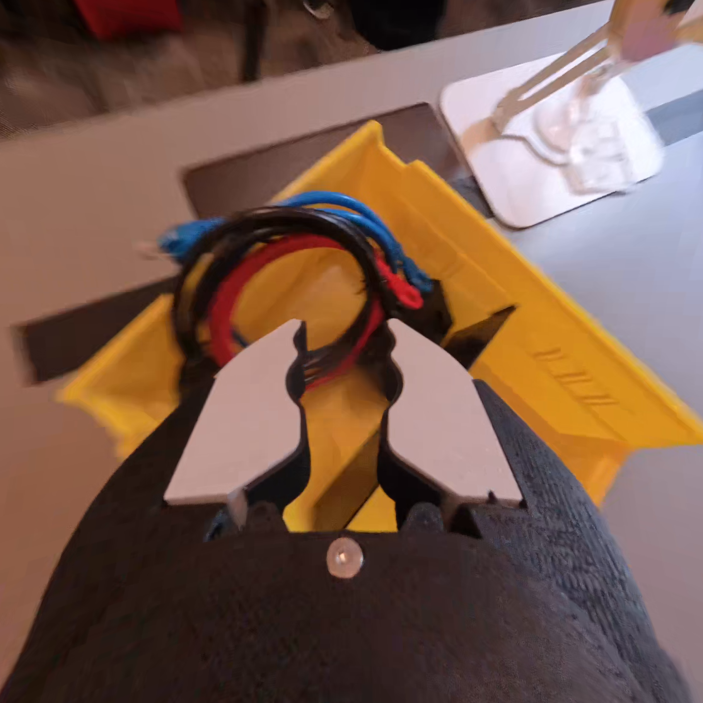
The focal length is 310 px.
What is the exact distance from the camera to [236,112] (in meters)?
0.276

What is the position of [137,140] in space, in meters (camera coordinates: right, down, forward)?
(-0.183, -0.181, 0.257)

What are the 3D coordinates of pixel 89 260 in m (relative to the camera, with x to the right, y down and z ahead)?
(-0.205, -0.072, 0.237)

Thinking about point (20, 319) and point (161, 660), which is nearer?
point (161, 660)

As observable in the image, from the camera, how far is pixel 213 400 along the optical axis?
0.084 meters

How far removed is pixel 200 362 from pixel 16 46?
1651 mm

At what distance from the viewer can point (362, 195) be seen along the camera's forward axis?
0.223m

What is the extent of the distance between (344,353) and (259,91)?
0.874 feet

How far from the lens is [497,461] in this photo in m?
0.071

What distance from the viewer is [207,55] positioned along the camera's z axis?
1.081 metres

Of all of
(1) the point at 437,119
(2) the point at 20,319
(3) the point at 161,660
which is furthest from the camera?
(1) the point at 437,119

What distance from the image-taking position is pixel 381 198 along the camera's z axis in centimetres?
21.3

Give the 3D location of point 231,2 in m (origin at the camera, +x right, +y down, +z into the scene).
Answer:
(-0.451, -1.310, 1.123)

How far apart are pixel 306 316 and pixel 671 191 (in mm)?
430

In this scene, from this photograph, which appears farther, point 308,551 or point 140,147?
point 140,147

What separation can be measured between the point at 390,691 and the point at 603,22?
2.027 ft

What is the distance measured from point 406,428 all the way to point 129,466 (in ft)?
0.207

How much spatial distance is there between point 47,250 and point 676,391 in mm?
575

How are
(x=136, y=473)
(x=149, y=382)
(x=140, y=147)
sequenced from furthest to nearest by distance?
1. (x=140, y=147)
2. (x=149, y=382)
3. (x=136, y=473)

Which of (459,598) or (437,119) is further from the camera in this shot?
(437,119)

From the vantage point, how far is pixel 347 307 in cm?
26.8

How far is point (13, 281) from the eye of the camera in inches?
8.88

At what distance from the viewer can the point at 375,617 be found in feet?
0.147
